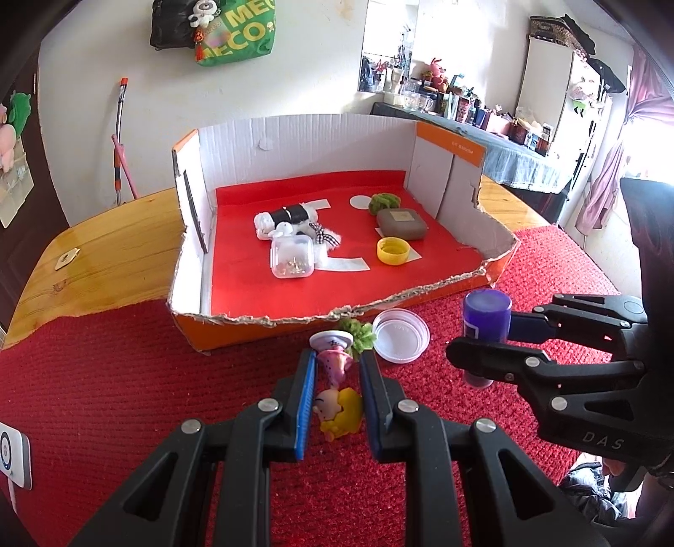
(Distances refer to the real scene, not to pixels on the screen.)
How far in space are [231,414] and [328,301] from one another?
10.6 cm

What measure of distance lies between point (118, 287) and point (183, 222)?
4.80 inches

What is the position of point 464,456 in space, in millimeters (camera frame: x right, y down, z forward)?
(40, 52, 62)

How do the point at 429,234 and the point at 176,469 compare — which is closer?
the point at 176,469

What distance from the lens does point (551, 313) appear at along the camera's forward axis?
11.6 centimetres

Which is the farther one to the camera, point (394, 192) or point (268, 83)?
point (268, 83)

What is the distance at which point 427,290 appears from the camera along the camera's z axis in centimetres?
14.9

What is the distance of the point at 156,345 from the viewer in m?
0.159

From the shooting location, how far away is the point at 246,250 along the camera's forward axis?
0.763 feet

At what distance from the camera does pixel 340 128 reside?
0.271m

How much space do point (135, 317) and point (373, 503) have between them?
0.747 feet

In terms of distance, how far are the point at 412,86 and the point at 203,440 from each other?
1519 mm

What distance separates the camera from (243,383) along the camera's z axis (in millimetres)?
151

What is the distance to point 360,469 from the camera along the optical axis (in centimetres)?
12.0

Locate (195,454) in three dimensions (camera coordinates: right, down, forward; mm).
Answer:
(-40, 46, 54)

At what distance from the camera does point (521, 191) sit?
1.097m

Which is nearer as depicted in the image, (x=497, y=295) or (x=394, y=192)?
(x=497, y=295)

